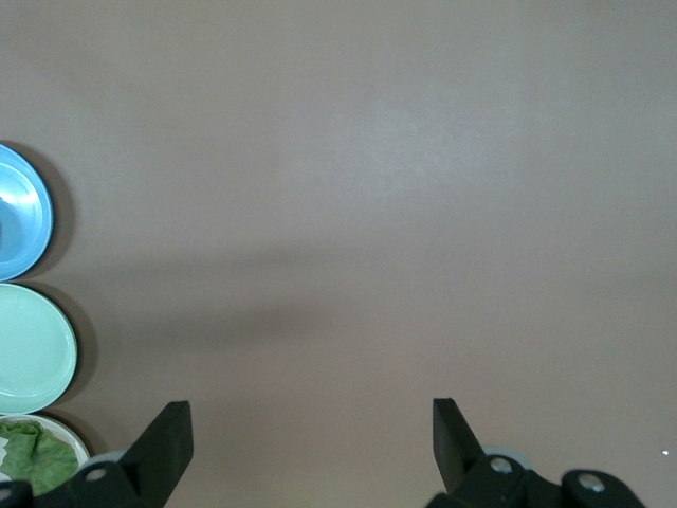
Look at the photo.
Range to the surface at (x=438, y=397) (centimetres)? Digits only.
62.1
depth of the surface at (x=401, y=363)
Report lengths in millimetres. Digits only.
612
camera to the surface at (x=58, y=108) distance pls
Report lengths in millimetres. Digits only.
557
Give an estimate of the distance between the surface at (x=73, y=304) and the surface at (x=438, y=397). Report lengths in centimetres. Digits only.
56.1
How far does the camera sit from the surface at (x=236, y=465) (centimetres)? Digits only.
63.6
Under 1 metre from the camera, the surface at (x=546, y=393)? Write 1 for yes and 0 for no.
1
